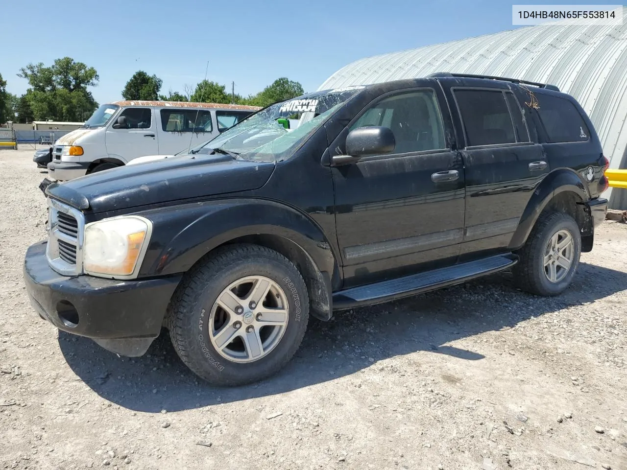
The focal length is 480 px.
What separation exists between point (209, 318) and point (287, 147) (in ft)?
3.96

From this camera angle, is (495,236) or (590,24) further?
(590,24)

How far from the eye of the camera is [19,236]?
21.2 feet

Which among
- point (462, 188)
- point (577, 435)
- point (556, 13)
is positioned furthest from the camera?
point (556, 13)

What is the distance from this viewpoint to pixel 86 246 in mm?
2527

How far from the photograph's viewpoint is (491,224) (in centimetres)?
389

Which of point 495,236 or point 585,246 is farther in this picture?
point 585,246

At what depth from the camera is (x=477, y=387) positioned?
113 inches

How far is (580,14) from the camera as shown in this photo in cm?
1287

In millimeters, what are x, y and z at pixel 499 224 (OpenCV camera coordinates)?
(1541, -87, 3953)

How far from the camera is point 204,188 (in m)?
2.72

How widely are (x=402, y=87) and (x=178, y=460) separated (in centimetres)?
283

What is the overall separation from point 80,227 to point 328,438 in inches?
67.5

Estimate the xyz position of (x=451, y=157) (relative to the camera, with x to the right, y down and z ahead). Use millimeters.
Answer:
(1041, -582, 3600)

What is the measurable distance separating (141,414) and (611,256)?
235 inches

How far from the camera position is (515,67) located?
13086mm

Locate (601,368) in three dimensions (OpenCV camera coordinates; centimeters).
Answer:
(192, 89, 318)

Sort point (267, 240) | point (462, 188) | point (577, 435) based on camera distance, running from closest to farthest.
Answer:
point (577, 435) < point (267, 240) < point (462, 188)

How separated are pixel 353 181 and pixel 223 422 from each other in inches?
64.9

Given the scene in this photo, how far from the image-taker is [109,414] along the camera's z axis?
2561 mm

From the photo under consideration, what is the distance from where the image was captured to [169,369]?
302cm

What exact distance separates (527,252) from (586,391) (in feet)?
5.48
